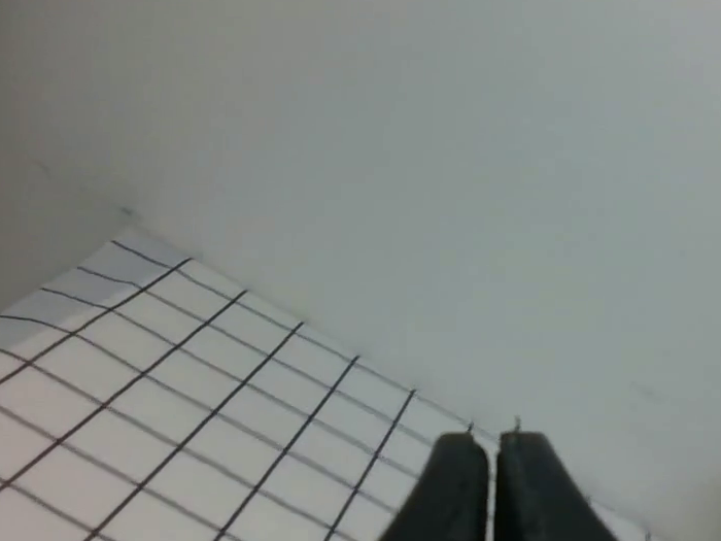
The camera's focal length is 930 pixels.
Prompt: How far back from the lens is point (447,340)?
A. 554 mm
B. 361 mm
C. 849 mm
Response: A

Prompt: How far back from the lens is point (403,70)?
A. 313 mm
B. 199 mm
C. 493 mm
Response: C

Prompt: How far back from the lens is point (658,250)?
A. 231 mm
B. 492 mm
Response: B

Prompt: How far back from the lens is point (367,281)?
A. 554 mm
B. 1074 mm
Response: A

Prompt: How far back from the lens is point (320,122)?
A. 264 mm
B. 519 mm
C. 1024 mm
Response: B

Prompt: How far back from the lens is point (589,12)?
A. 689 mm
B. 454 mm
Response: B

Prompt: Straight-line distance, point (320,122) to point (367,281)?
A. 98 mm
B. 47 mm
Response: A

